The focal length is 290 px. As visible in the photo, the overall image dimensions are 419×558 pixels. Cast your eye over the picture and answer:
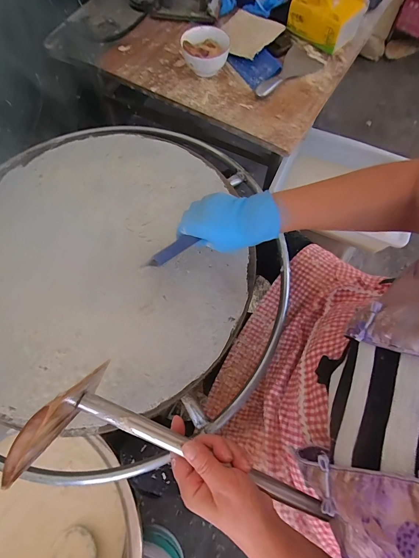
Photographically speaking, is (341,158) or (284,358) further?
(341,158)

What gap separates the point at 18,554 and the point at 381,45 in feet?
8.057

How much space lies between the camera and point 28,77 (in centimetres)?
96.5

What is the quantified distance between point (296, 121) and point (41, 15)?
83.6cm

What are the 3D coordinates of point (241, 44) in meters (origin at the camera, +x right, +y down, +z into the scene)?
(0.093, -0.677, 0.840)

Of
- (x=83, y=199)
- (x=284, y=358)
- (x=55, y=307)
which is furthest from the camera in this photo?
(x=83, y=199)

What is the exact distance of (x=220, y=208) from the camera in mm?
391

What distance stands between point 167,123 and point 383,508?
111.4 cm

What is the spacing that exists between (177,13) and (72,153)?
1.932 feet

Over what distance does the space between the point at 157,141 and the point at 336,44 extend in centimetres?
56.6

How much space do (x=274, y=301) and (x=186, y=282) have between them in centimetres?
21.6

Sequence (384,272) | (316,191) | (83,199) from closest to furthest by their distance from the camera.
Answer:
(316,191), (83,199), (384,272)

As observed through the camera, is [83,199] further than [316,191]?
Yes

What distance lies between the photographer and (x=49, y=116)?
1.081m

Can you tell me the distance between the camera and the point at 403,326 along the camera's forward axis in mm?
237

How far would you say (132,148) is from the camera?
0.631 m

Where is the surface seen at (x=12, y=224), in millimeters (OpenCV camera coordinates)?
(-382, -107, 565)

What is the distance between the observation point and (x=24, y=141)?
3.291ft

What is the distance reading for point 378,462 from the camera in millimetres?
226

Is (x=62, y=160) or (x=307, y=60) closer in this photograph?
(x=62, y=160)

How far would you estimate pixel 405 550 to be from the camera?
0.589ft

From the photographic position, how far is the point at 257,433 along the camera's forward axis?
19.37 inches

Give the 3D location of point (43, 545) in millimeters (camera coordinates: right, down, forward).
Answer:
(-369, 592, 647)
